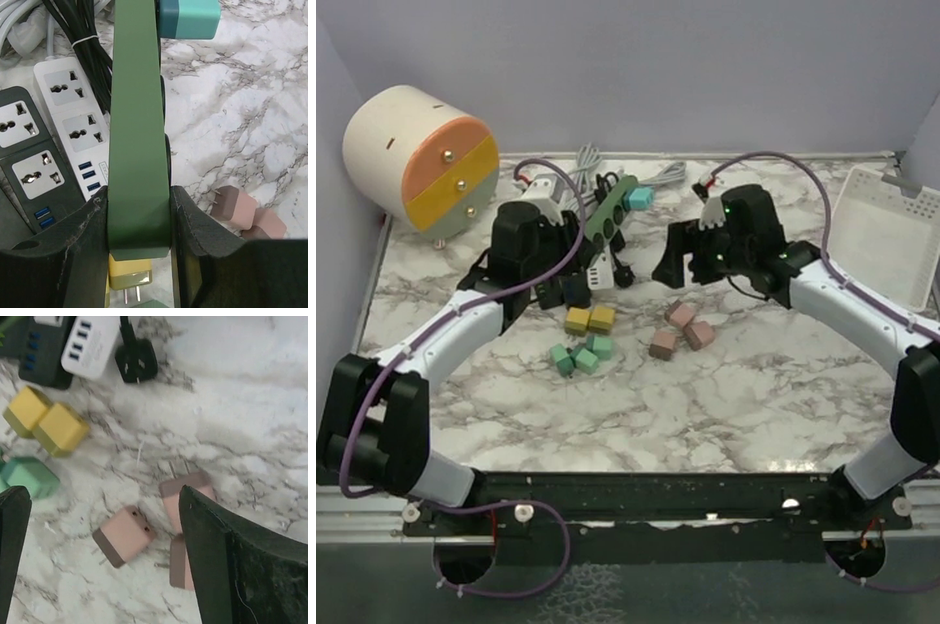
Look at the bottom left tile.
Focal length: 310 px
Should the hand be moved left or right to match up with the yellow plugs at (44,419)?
left
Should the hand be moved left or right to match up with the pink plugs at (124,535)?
right
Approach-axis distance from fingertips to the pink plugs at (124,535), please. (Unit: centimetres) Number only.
4.3
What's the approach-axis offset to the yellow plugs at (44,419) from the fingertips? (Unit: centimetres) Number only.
14.8
